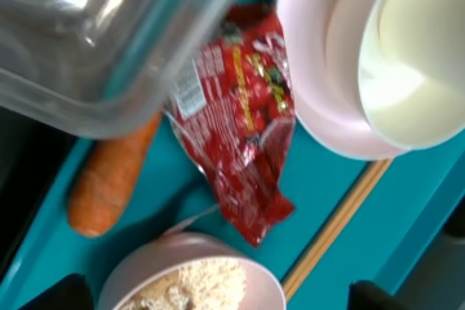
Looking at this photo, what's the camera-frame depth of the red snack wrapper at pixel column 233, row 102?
22.6 centimetres
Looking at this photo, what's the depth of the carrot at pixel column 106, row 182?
20.5 centimetres
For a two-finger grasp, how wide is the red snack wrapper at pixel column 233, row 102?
6.5 centimetres
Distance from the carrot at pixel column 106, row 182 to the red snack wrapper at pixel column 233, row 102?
7.8 centimetres
